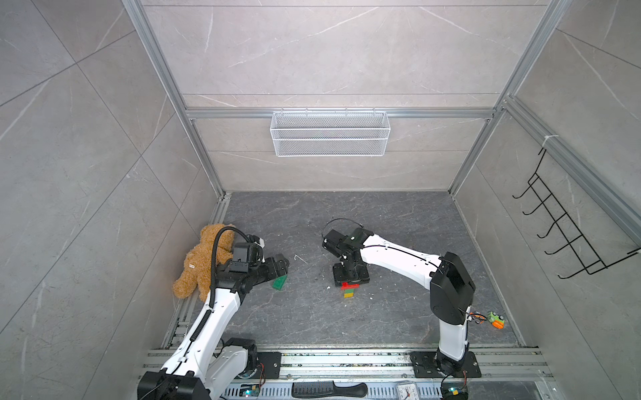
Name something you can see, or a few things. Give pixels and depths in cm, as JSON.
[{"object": "long green lego brick", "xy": [278, 282], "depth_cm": 91.2}, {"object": "black wire hook rack", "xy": [565, 247], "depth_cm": 66.3}, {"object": "white wire mesh basket", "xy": [302, 136], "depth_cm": 90.2}, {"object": "aluminium mounting rail", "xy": [499, 365], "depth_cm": 76.4}]
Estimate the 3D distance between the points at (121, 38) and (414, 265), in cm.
96.3
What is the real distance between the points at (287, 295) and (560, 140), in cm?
98.2
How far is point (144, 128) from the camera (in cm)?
74.8
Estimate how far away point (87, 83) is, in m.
0.575
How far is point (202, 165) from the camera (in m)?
1.102
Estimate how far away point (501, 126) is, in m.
0.949
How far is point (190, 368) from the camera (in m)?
0.408
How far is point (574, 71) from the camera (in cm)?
66.0
